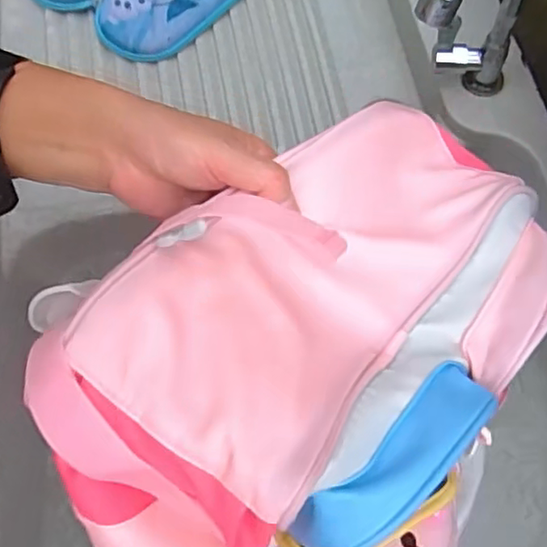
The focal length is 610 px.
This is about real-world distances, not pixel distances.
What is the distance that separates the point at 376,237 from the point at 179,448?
16.3cm

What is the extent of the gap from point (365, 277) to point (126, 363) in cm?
14.1

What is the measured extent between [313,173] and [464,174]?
0.392 feet

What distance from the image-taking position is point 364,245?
35.8 centimetres

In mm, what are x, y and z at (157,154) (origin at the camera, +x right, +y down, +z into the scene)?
(-62, -66, 336)

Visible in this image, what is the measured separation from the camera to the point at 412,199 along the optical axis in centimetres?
38.5

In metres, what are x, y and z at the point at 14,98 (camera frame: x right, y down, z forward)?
(-0.139, -0.097, 0.340)

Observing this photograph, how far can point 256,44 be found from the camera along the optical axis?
687mm

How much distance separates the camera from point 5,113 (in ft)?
1.12

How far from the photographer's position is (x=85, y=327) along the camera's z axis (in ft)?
0.94

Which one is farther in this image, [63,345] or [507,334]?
[507,334]

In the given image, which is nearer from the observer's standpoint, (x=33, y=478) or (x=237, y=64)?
(x=33, y=478)

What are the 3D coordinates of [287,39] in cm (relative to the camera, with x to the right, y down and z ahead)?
(1.7, -27.8, 69.4)

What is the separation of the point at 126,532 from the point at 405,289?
189mm

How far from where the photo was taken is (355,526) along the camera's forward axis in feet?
0.96

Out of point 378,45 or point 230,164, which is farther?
point 378,45

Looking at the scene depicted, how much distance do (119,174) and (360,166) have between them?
141 mm

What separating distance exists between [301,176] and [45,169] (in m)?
0.14

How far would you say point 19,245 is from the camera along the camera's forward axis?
1.964 ft

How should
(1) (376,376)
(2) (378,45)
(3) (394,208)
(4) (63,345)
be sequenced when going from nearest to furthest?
(4) (63,345) < (1) (376,376) < (3) (394,208) < (2) (378,45)

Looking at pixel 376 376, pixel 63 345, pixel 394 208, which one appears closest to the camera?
pixel 63 345

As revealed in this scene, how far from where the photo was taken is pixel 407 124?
1.312 ft

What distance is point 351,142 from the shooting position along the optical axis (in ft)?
1.20
